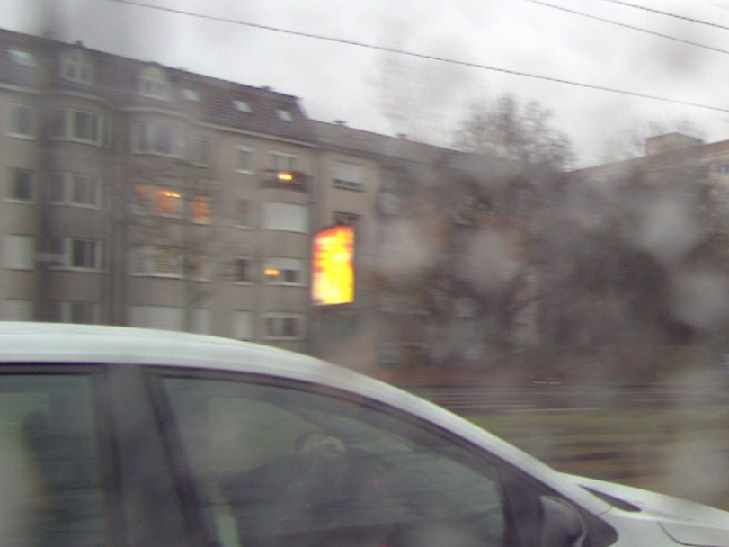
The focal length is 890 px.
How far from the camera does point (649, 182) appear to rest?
112 feet

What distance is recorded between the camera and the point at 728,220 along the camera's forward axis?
3471cm

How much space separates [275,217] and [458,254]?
1683 cm

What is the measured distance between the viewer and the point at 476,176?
32.5 meters

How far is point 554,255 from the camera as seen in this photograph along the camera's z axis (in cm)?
3804

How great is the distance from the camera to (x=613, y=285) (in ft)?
127

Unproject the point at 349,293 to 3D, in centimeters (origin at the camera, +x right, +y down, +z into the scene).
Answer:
(-43, 67, 3028)

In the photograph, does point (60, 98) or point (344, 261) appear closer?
point (60, 98)

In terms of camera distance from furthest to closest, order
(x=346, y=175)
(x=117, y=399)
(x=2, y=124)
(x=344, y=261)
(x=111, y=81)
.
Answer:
(x=346, y=175) > (x=2, y=124) > (x=344, y=261) > (x=111, y=81) > (x=117, y=399)

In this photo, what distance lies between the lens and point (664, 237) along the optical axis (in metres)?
38.9

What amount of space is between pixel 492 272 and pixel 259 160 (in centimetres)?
1995

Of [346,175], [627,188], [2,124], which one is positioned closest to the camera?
[627,188]

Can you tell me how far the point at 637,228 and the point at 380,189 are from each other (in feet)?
63.9

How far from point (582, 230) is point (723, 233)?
6.55 meters

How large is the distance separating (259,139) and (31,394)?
50.0 meters

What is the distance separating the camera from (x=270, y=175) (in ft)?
166

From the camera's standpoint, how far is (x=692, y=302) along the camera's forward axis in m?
44.0

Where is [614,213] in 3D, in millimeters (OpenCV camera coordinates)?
(10291, -2422, 35561)

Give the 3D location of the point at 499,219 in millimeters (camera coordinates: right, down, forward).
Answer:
(5412, -2115, 35143)

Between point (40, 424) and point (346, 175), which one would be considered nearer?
point (40, 424)

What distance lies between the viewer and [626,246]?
39.5 meters

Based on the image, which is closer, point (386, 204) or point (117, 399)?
point (117, 399)

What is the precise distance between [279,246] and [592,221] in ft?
69.9
